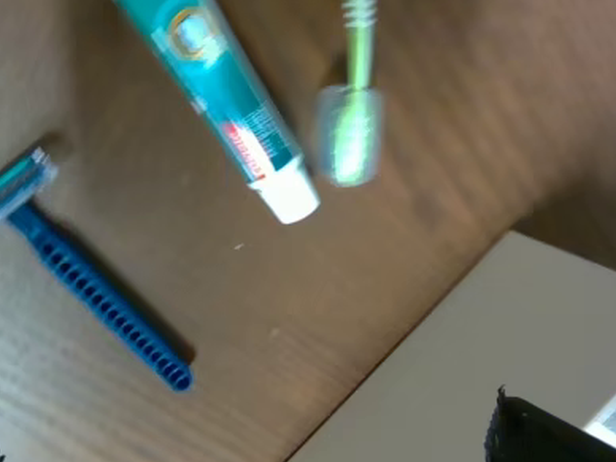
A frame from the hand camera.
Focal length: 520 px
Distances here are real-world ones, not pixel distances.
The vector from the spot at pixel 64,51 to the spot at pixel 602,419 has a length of 22.6 centimeters.
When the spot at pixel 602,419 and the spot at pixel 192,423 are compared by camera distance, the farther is the spot at pixel 192,423.
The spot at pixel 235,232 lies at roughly 21.2 centimeters from the camera.
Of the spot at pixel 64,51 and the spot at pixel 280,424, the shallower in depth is the spot at pixel 64,51.
